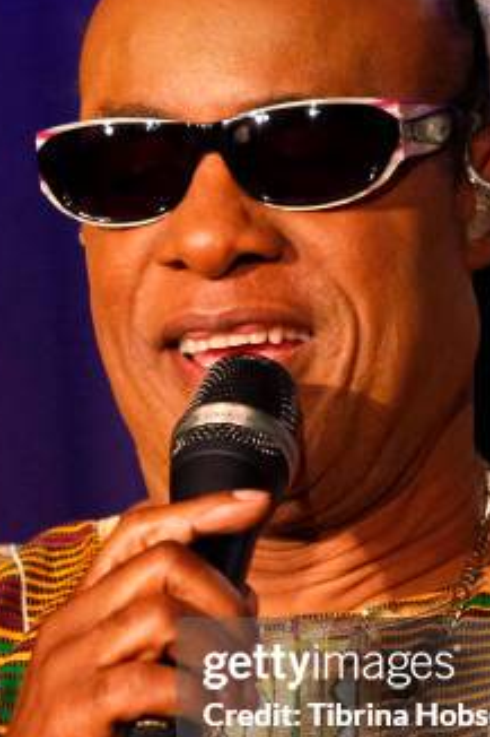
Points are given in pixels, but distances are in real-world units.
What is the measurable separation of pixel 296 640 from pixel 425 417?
239 millimetres

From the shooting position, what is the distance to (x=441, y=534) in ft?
13.4

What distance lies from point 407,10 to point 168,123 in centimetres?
31

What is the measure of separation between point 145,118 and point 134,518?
917mm

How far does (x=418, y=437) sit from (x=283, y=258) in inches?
12.8

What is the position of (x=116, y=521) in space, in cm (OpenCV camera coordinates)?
(-12, 14, 422)

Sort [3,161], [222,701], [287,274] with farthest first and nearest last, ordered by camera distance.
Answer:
1. [3,161]
2. [287,274]
3. [222,701]

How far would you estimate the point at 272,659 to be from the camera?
331 centimetres

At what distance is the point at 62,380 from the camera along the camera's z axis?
721 cm

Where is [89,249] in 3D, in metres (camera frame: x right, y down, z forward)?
(-0.14, -0.11, 4.04)

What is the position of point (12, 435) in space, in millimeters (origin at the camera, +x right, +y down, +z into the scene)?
(-360, 103, 6963)

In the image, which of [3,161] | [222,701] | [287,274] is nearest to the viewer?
[222,701]

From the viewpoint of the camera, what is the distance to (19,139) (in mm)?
6976

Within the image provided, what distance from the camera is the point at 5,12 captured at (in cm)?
699

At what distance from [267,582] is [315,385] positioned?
12.9 inches

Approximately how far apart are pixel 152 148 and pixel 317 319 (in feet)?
0.66

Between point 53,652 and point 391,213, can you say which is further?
point 391,213

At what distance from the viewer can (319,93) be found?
3.83 metres

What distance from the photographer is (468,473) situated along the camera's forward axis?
4.18 metres

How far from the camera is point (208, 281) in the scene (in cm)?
376

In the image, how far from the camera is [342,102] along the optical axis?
381cm

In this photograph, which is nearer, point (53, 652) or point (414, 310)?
point (53, 652)

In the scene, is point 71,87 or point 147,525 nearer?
point 147,525
